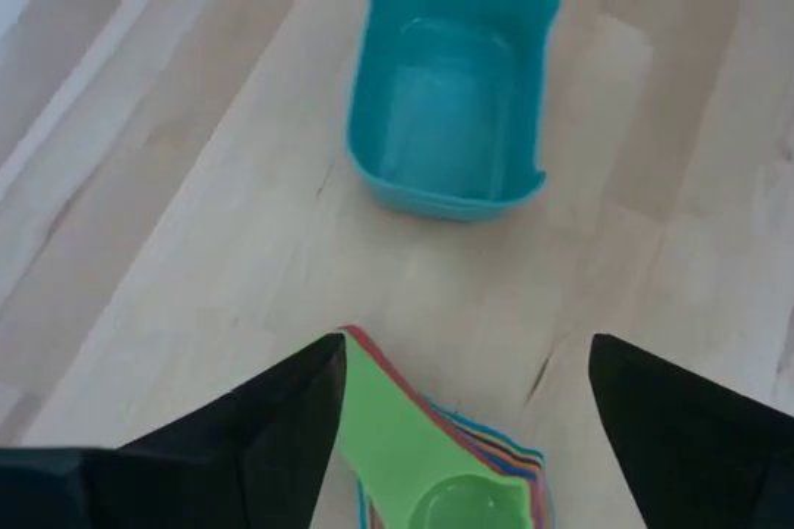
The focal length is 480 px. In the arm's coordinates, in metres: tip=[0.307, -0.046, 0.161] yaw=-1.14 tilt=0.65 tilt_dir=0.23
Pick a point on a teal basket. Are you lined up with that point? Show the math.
Teal basket: pixel (444, 110)
Where the gripper would land if lowered straight down: (409, 378)
Error right in the image ~ 0.027 m
Error up in the image ~ 0.170 m
Image right, in the arm's axes = (cos(yaw), sin(yaw)) = (cos(-1.14), sin(-1.14)) = (0.418, -0.909)
Image up, in the arm's axes = (-sin(yaw), cos(yaw)) = (0.909, 0.418)
Move = error right * image right + error up * image up = 0.027 * (0.418, -0.909) + 0.170 * (0.909, 0.418) = (0.166, 0.047) m
New position = tip + move = (0.307, -0.046) + (0.166, 0.047) = (0.473, 0.001) m
Length of the move = sqrt(0.166**2 + 0.047**2) = 0.173 m
Lined up (within 0.02 m)? 0.173 >= 0.02, so no
